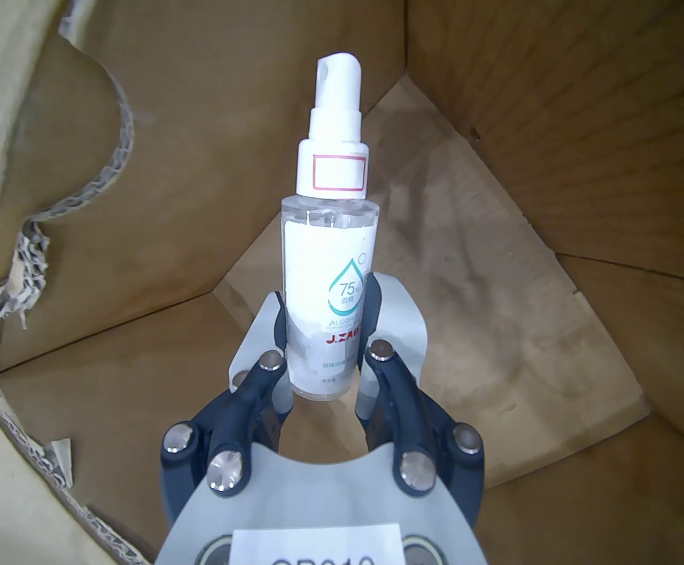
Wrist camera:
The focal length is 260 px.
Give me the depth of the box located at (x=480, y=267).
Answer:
165 mm.
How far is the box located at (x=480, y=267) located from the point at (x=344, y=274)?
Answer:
115 mm.
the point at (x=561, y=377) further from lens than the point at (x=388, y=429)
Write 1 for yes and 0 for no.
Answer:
1
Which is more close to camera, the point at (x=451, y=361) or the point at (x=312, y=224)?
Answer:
The point at (x=312, y=224).
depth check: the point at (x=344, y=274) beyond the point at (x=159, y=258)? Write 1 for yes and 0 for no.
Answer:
0
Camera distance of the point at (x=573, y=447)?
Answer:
177 mm.
